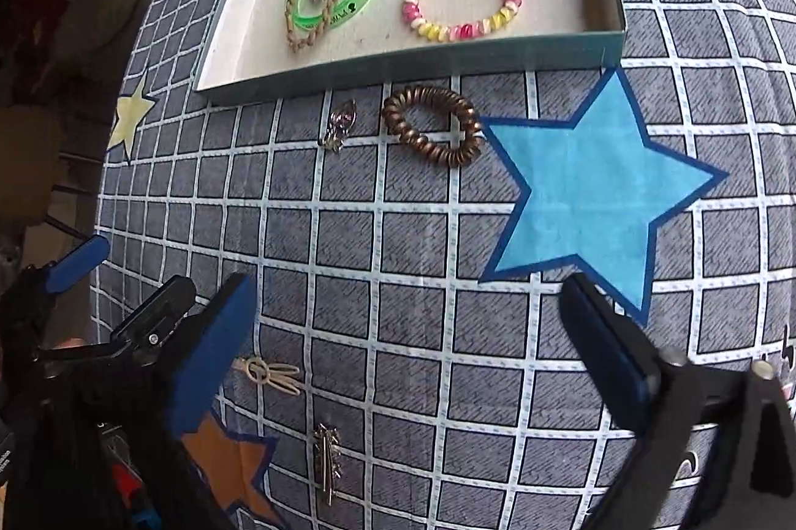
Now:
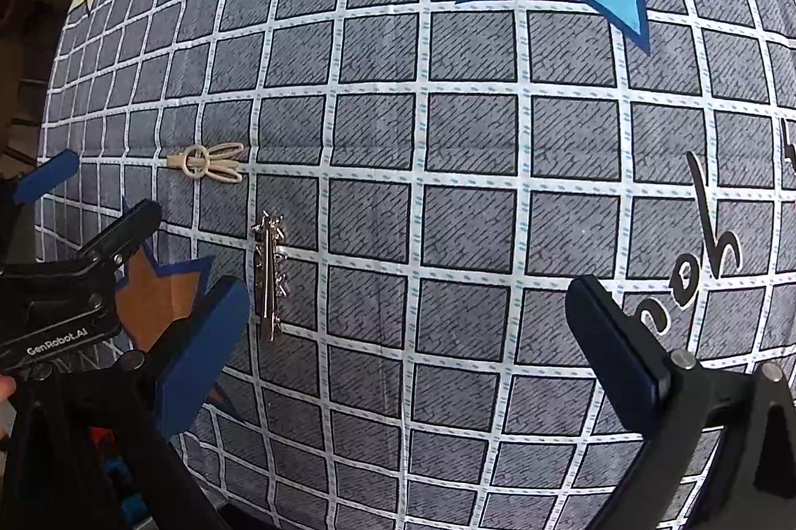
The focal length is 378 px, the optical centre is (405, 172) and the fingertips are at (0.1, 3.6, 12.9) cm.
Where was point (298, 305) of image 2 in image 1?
[349, 483]
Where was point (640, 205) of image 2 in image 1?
[612, 443]
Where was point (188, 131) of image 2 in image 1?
[247, 342]
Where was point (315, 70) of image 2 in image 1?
[357, 324]
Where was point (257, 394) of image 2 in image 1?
[314, 527]
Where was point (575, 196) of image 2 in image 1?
[560, 440]
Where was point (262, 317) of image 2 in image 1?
[321, 487]
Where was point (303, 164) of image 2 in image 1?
[351, 397]
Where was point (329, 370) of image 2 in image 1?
[372, 522]
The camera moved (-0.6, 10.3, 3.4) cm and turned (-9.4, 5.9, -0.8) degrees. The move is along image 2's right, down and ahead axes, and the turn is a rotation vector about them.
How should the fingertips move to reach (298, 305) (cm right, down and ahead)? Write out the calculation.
In image 1: (349, 483)
Lens distortion: too large to triangulate
Depth ≈ 17.1 cm
Right of the camera ≈ -5.2 cm
Down from the camera ≈ 6.5 cm
From the fingertips = (right, down, depth) − fingertips = (-5.2, 6.5, 17.1) − (0.1, 3.6, 12.9) = (-5.3, 2.9, 4.2) cm
Between the fingers? no
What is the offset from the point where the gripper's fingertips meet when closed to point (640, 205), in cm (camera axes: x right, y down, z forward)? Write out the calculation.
In image 1: (612, 443)
Lens distortion: too large to triangulate
Depth ≈ 13.2 cm
Right of the camera ≈ 9.6 cm
Down from the camera ≈ 1.3 cm
From the fingertips = (right, down, depth) − fingertips = (9.6, 1.3, 13.2) − (0.1, 3.6, 12.9) = (9.5, -2.3, 0.3) cm
Between the fingers? no
